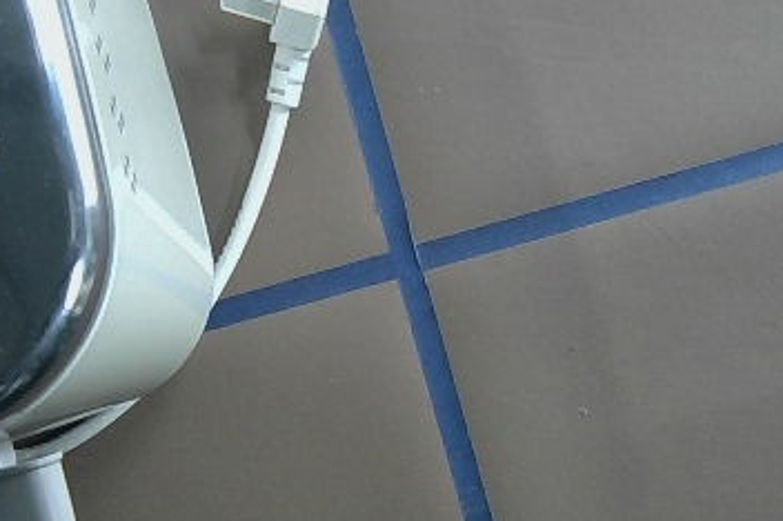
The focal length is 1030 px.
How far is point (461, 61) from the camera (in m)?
0.368
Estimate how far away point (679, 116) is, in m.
0.370
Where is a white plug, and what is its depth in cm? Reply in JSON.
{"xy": [292, 5], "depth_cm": 33.5}
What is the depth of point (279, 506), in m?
0.370
